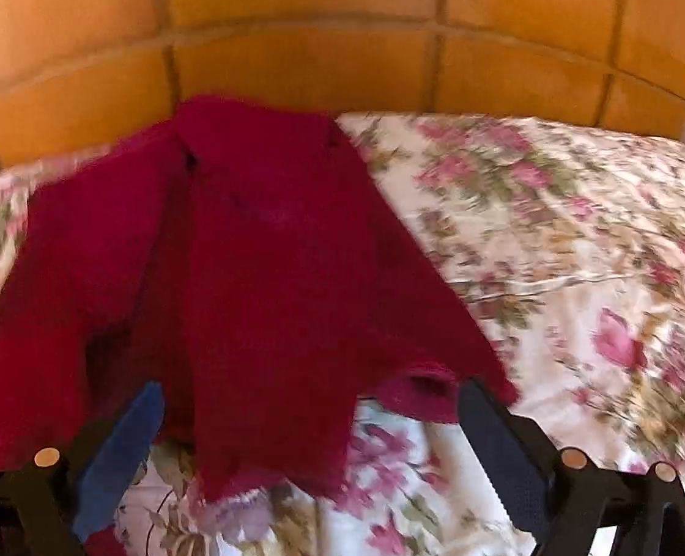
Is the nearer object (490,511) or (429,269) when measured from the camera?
(490,511)

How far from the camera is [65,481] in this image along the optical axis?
0.055m

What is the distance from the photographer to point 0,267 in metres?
0.263

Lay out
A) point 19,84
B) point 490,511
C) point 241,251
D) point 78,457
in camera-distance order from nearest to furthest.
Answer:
point 78,457
point 490,511
point 241,251
point 19,84

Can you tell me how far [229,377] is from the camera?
16.4 centimetres

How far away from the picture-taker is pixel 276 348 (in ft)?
0.577

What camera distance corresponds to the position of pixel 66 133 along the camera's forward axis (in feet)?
1.498

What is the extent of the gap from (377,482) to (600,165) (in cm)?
53.5

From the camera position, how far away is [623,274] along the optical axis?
0.948 ft

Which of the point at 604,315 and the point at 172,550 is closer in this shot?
the point at 172,550

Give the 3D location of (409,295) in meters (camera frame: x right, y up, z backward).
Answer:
(0.041, -0.011, -0.226)

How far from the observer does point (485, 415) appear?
92 millimetres

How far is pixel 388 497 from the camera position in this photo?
16.0 cm

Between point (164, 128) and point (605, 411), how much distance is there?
47.3 cm

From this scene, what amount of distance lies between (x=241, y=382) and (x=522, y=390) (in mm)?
162

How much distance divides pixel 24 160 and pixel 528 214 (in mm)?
765

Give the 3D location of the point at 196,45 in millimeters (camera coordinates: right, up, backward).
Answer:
(-195, 325, -421)

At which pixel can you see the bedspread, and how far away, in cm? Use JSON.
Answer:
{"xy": [583, 266], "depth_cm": 29.1}
